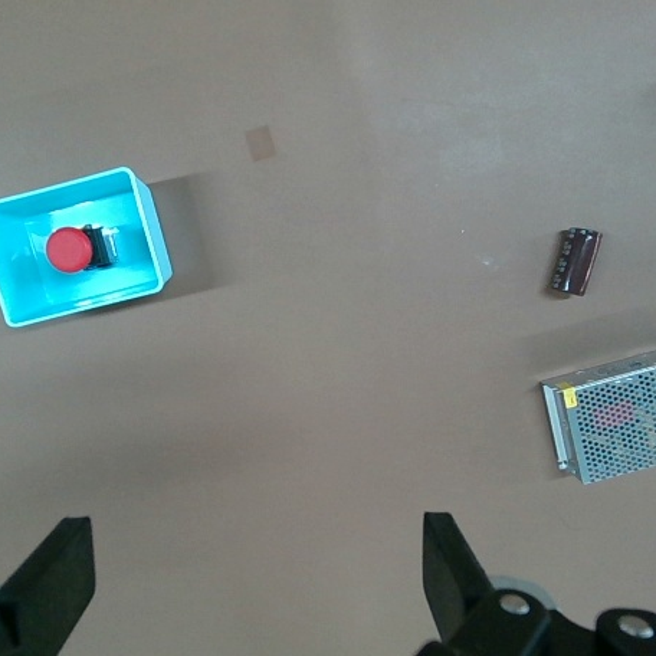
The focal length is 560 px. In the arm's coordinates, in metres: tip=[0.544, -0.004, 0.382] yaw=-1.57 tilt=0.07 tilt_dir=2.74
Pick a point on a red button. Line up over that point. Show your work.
Red button: at (69, 249)
Spot straight below the gripper: (296, 320)
Gap right in the image ~ -0.187 m
Gap up in the image ~ 0.075 m
Image right, in the arm's axes = (cos(yaw), sin(yaw)) = (cos(-1.57), sin(-1.57)) = (0.001, -1.000)
Image up, in the arm's axes = (-sin(yaw), cos(yaw)) = (1.000, 0.001)
Move = gap right * image right + gap up * image up = -0.187 * (0.001, -1.000) + 0.075 * (1.000, 0.001) = (0.075, 0.187) m
Goal = tip + move = (0.544, -0.004) + (0.075, 0.187) = (0.619, 0.183) m
Distance to move = sqrt(0.075**2 + 0.187**2) = 0.201 m
Lined up to begin with (within 0.02 m)? 0.201 >= 0.02, so no
